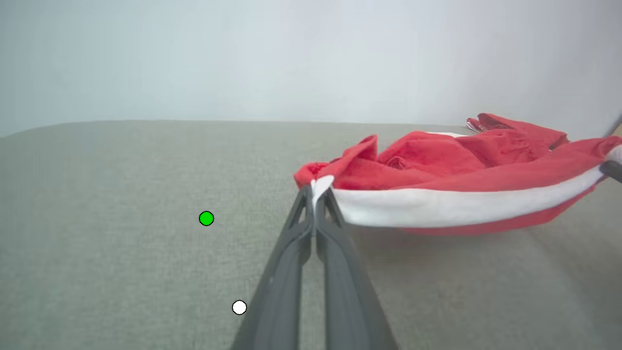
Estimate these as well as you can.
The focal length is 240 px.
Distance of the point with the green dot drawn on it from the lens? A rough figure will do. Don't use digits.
Eight inches.
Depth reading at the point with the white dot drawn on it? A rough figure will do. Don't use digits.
Six inches.
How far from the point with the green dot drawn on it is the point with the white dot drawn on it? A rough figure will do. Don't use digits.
Three inches.
